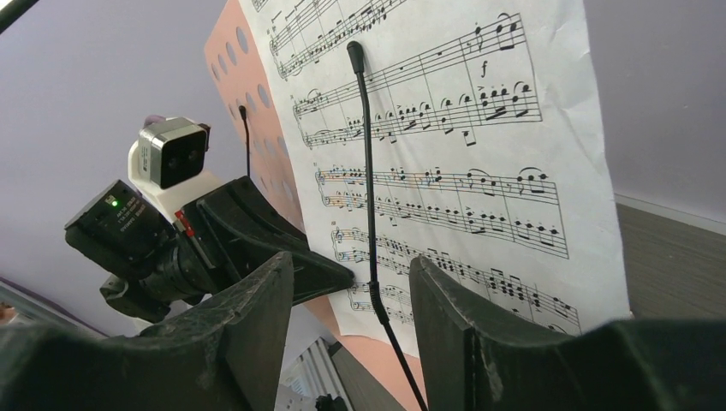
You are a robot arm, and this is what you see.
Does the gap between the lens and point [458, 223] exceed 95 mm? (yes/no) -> Yes
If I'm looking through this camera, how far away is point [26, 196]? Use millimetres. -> Approximately 683 mm
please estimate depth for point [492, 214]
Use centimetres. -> Approximately 13.2 cm
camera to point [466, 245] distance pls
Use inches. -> Approximately 6.0 in
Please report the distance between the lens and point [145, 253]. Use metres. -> Approximately 0.313 m
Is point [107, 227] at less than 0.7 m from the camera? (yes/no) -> Yes
